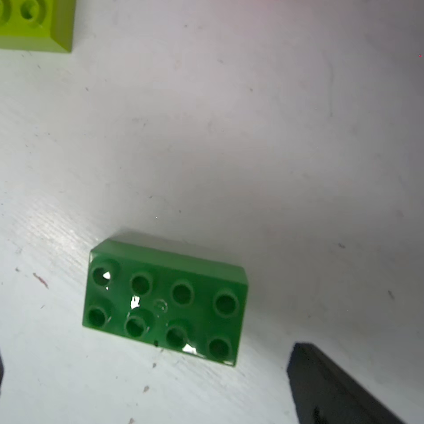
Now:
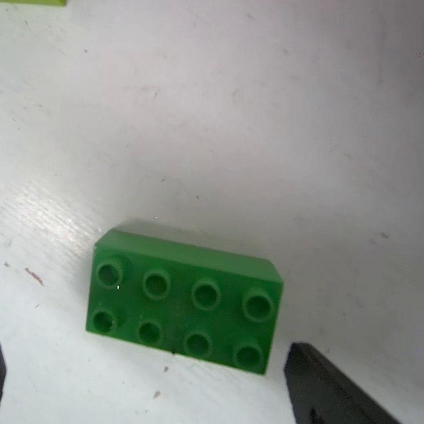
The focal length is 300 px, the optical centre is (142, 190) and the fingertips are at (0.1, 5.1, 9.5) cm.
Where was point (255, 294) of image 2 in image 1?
[223, 293]
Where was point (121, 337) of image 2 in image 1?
[111, 331]
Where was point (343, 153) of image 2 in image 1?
[302, 174]
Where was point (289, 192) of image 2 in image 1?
[257, 207]
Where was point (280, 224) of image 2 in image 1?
[250, 234]
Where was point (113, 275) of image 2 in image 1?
[104, 277]
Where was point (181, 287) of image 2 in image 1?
[161, 286]
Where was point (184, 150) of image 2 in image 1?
[168, 171]
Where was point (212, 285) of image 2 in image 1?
[187, 285]
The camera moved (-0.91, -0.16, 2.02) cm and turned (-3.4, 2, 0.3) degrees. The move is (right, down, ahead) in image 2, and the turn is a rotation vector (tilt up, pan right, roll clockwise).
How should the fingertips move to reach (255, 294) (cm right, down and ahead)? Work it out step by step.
Match in image 1: (223, 293)
Lens distortion: small
Corrected for the turn = (223, 293) rotated by (3.4, -2, -0.3) degrees = (211, 272)
Parallax in x = 211 - 255 = -44 px
Pixels from centre = 211 - 142 = 69 px
Depth = (focal length * move right - pixels from centre * move ahead) / parallax = (300 * (-0.91) - 69 * 2.02) / (-44) = (-273 - 139.38) / (-44) = -412.38 / (-44) = 9.4 cm
Right of the camera ~ 3.5 cm
Down from the camera ~ 3.0 cm
From the fingertips = (right, down, depth) - fingertips = (3.5, 3.0, 9.4) - (0.1, 5.1, 9.5) = (3.4, -2.1, -0.1) cm
Between the fingers? no
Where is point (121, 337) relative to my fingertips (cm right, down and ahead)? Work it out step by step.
Match in image 1: (111, 331)
Lens distortion: small
Corrected for the turn = (111, 331) rotated by (3.4, -2, -0.3) degrees = (102, 311)
Parallax in y = 311 - 337 = -26 px
Pixels from centre = 311 - 190 = 121 px
Depth = (focal length * move down - pixels from centre * move ahead) / parallax = (300 * (-0.16) - 121 * 2.02) / (-26) = (-48 - 244.42) / (-26) = -292.42 / (-26) = 11.2 cm
Right of the camera ~ -0.8 cm
Down from the camera ~ 5.1 cm
From the fingertips = (right, down, depth) - fingertips = (-0.8, 5.1, 11.2) - (0.1, 5.1, 9.5) = (-0.9, 0.0, 1.7) cm
Between the fingers? maybe
